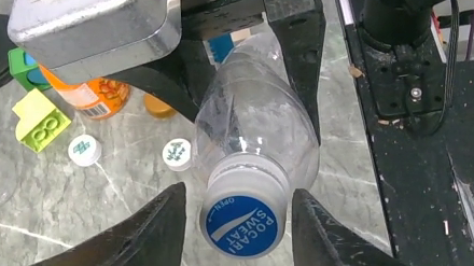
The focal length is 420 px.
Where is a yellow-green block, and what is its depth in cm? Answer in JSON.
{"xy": [40, 124], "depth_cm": 42.3}
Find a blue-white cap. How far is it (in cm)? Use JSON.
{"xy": [247, 198], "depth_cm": 13.6}
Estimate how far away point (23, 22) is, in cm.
10.9
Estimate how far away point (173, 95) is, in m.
0.20
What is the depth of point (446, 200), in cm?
35.0
